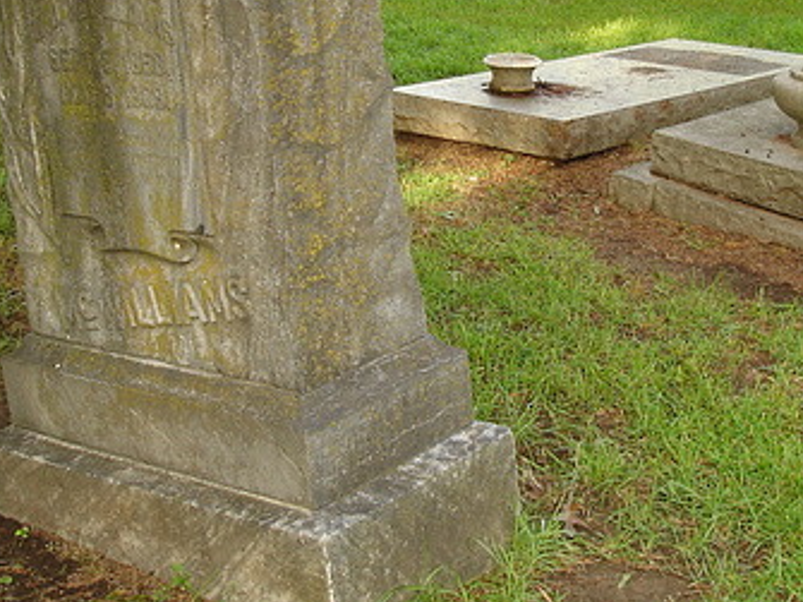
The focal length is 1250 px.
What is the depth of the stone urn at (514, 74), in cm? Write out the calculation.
Edges: (482, 61), (540, 61)
Actual size ≈ 32.2 cm
Apparent size = 540 - 482 = 58 px
Depth = focal length · actual size / apparent size = 1250 · 32.2 / 58 = 694.0 cm
